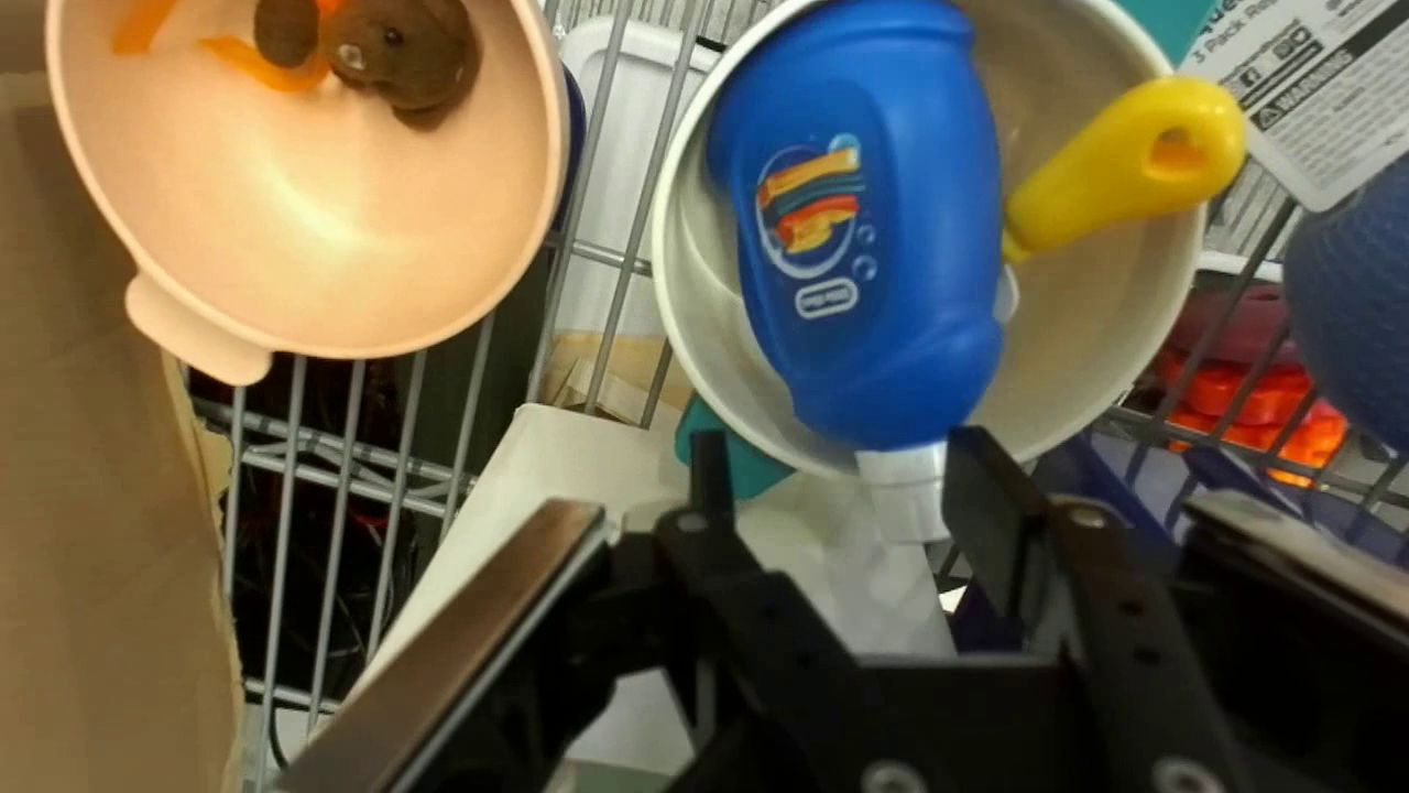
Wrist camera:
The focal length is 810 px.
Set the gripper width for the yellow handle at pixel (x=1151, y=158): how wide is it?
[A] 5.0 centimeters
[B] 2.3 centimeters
[B]
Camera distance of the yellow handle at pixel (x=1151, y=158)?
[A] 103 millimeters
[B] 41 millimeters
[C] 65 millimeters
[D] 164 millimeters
[D]
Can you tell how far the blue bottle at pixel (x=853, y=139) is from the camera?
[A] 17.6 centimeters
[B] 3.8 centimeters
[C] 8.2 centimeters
[A]
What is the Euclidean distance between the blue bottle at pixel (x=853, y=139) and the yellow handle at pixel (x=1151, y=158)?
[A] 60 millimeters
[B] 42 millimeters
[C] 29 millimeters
[A]
